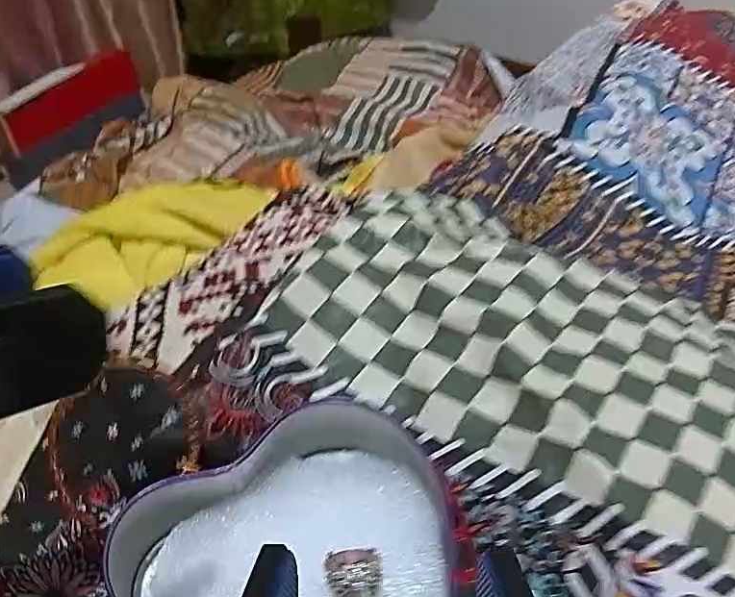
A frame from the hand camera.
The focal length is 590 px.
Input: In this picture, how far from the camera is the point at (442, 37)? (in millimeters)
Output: 1615
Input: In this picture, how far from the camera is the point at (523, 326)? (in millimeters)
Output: 224
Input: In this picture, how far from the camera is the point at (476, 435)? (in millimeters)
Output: 199
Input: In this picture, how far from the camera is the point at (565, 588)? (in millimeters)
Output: 155
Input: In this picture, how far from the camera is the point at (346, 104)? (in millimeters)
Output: 907
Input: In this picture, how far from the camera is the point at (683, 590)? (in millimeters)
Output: 136
